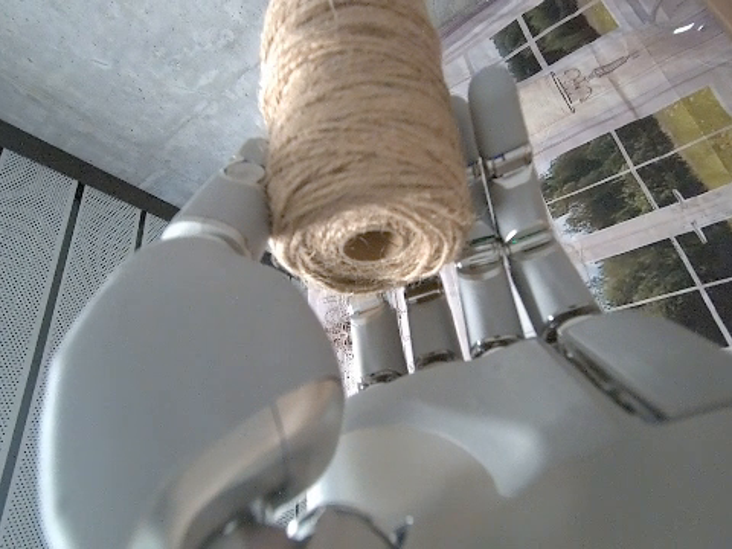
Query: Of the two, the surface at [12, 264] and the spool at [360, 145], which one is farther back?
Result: It would be the surface at [12, 264].
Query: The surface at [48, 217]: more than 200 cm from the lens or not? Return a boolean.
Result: False
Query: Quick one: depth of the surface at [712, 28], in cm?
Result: Around 54.6 cm.
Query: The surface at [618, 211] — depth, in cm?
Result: Approximately 52.8 cm.
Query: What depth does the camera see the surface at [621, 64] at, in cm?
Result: That's 60.1 cm.
